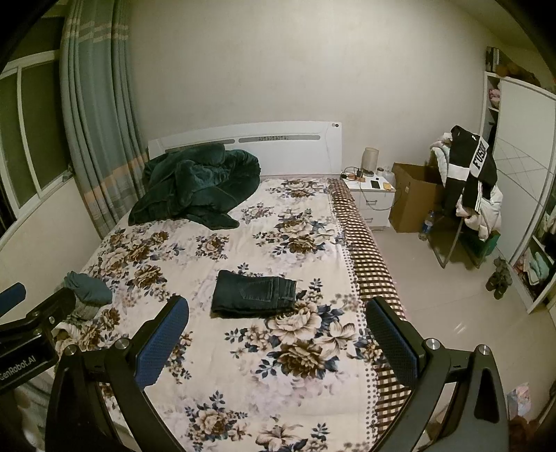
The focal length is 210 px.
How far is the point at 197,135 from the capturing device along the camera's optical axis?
71.14 inches

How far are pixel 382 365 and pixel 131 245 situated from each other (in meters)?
1.511

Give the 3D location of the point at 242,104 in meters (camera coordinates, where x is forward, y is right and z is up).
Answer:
(1.674, -0.338, 1.200)

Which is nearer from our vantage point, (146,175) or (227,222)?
(227,222)

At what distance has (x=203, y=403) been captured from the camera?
533 millimetres

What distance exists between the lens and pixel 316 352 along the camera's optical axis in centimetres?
67.8

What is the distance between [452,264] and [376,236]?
90.0 cm

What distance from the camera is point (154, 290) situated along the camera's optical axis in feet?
2.983

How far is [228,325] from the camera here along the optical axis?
2.553 ft

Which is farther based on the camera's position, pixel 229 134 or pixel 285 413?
pixel 229 134

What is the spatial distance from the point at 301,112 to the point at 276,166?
584 mm

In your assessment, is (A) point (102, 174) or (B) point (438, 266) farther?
(B) point (438, 266)

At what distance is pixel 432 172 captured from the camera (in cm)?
188.7

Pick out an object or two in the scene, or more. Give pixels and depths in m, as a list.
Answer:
- nightstand (374, 198): 1.810 m
- cardboard box (412, 198): 1.741 m
- bed (243, 365): 0.649 m

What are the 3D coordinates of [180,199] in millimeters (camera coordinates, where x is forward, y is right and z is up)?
(1308, -654, 247)

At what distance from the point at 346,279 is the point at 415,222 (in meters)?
1.515

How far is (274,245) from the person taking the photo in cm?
115.4

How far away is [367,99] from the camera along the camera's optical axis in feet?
5.226
